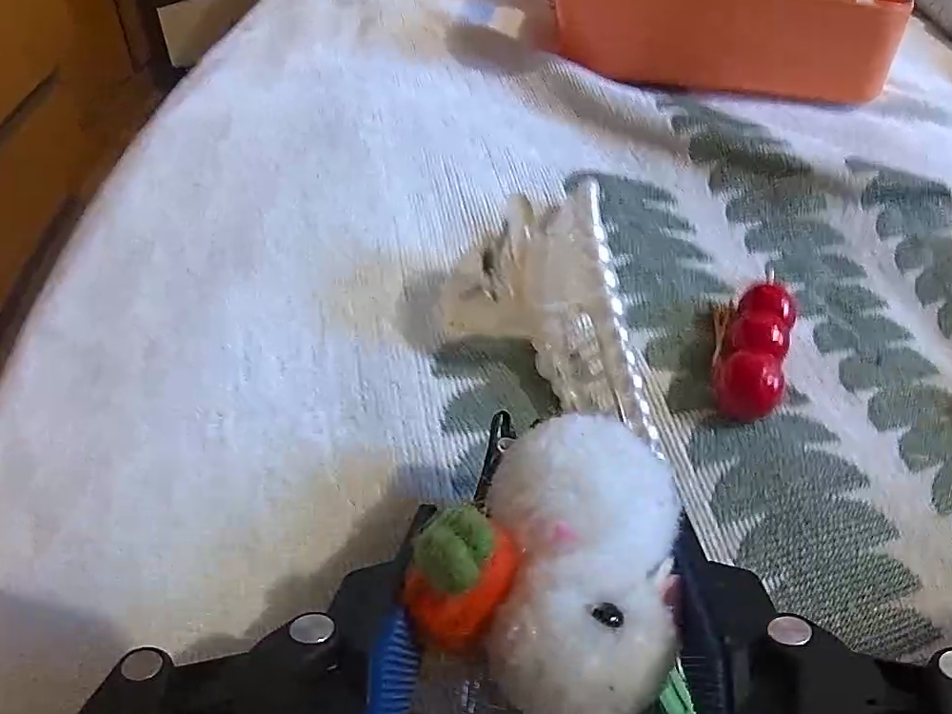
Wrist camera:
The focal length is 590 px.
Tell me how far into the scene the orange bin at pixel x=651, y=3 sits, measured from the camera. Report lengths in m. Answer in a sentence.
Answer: From the lens, the orange bin at pixel x=651, y=3 is about 0.231 meters away.
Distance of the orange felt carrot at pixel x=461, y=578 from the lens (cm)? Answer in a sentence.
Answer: The orange felt carrot at pixel x=461, y=578 is at a depth of 8.2 centimeters.
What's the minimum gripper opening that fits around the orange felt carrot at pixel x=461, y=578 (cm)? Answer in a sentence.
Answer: Measured across, the orange felt carrot at pixel x=461, y=578 comes to 1.5 centimeters.
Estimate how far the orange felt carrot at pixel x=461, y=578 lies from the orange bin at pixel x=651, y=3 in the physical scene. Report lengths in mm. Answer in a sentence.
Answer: The Euclidean distance from the orange bin at pixel x=651, y=3 to the orange felt carrot at pixel x=461, y=578 measures 258 millimeters.
